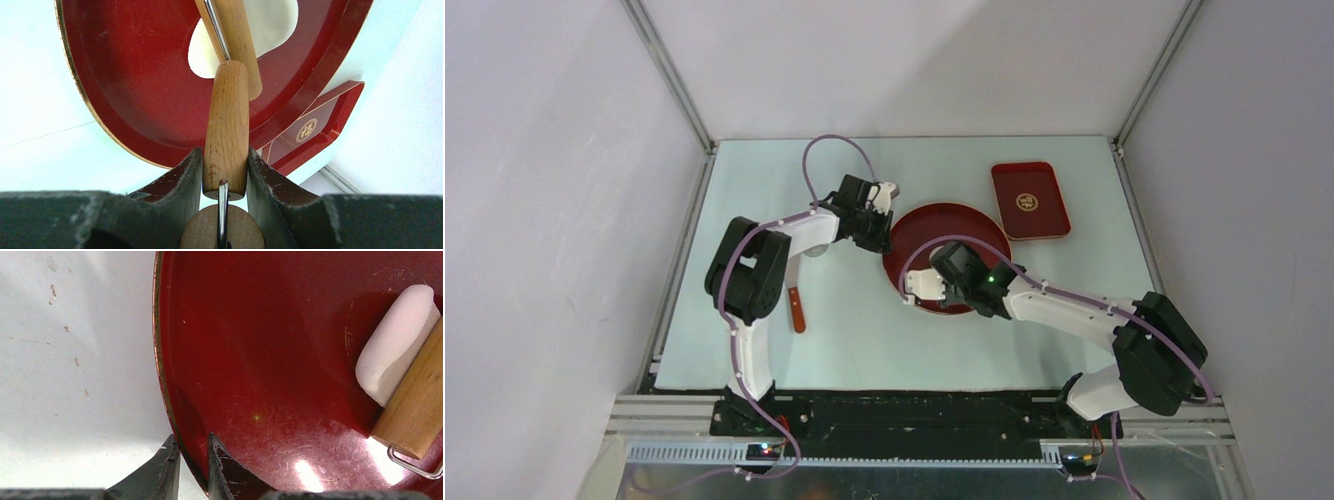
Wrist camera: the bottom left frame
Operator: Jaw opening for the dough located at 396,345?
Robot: About 2.9 cm, judging by the image.
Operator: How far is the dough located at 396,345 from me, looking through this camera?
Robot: Close to 16.0 cm.
